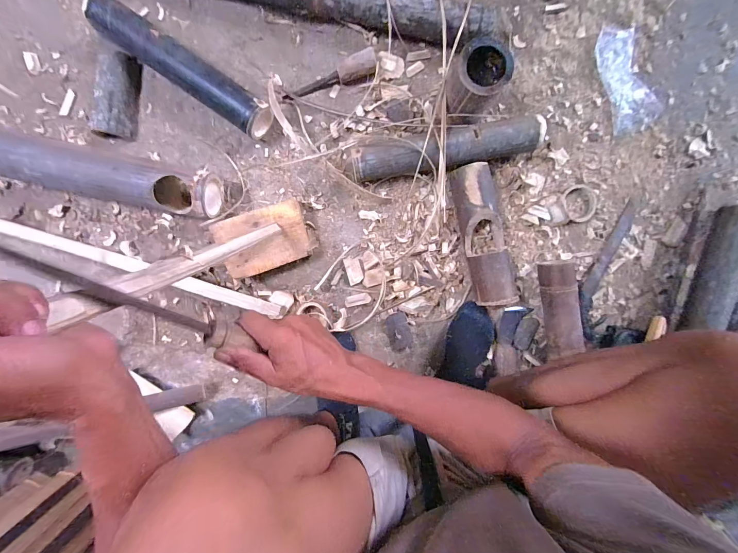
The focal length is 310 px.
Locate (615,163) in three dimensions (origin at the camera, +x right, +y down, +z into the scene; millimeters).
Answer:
(526, -241, 669)

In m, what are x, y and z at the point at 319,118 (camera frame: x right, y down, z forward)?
(-0.100, -0.321, 0.637)

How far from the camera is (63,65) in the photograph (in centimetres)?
61.5

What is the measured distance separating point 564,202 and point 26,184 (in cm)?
108.1

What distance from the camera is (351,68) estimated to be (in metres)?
0.613

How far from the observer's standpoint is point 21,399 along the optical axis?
0.175 m

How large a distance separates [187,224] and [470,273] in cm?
59.0

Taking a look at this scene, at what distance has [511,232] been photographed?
0.662 metres

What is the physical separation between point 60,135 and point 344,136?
56.6cm

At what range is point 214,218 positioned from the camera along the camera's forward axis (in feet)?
1.983

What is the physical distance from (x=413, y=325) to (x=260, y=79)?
1.978 ft

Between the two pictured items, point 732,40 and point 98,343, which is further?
point 732,40

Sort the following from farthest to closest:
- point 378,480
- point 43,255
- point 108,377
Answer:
point 43,255 > point 378,480 > point 108,377

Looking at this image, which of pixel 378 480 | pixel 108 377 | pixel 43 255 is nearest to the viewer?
pixel 108 377

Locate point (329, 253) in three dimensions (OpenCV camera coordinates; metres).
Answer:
(-0.083, -0.048, 0.657)

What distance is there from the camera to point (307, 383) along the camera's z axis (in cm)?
32.2

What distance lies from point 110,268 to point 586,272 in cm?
97.0

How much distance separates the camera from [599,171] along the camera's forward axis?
66.2 cm

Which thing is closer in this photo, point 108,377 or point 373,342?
point 108,377

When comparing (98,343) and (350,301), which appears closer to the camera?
(98,343)

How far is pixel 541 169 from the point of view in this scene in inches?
25.79

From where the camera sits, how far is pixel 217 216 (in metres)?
0.608

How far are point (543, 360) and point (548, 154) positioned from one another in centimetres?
43.1
